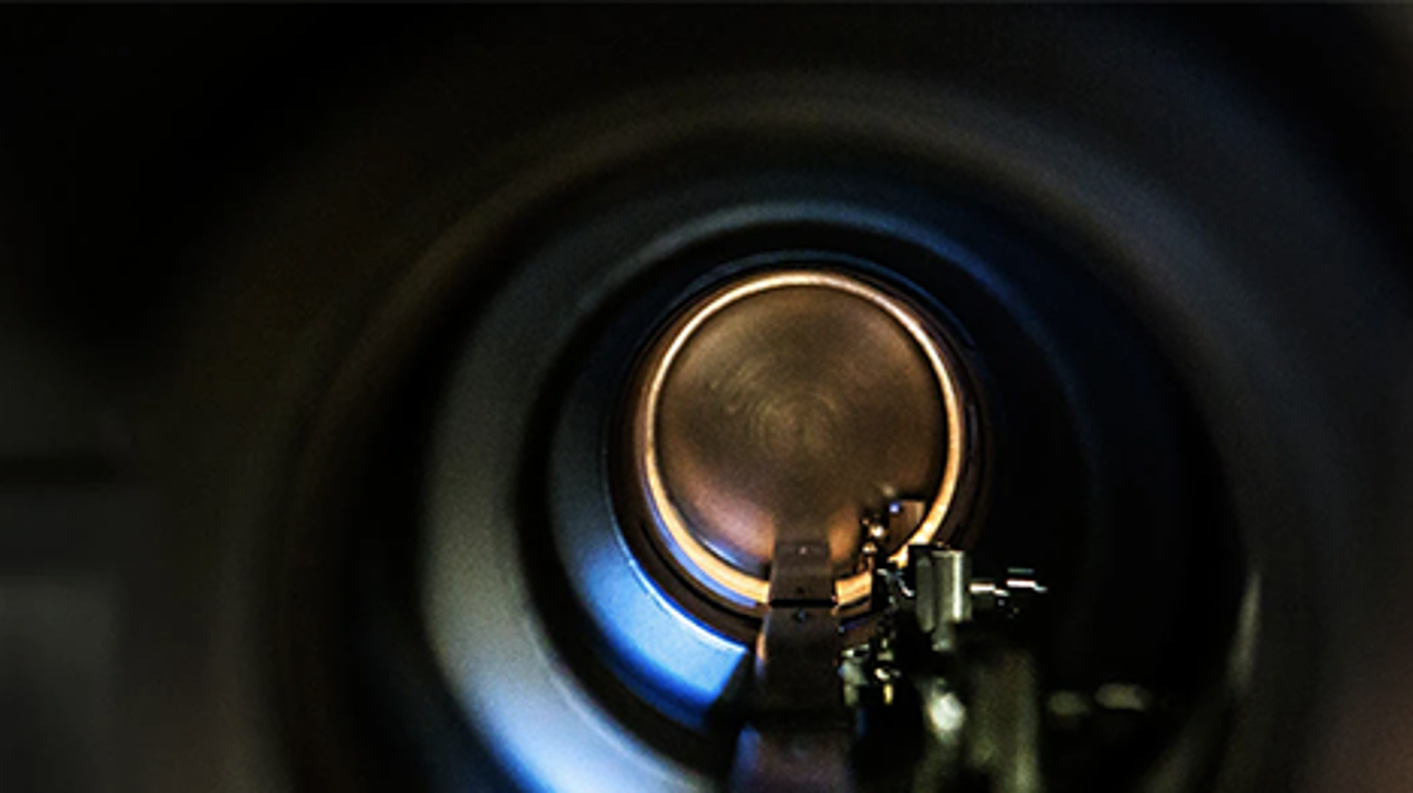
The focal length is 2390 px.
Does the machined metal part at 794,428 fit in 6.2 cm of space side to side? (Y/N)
Y.
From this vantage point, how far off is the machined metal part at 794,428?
About 31.8 cm.
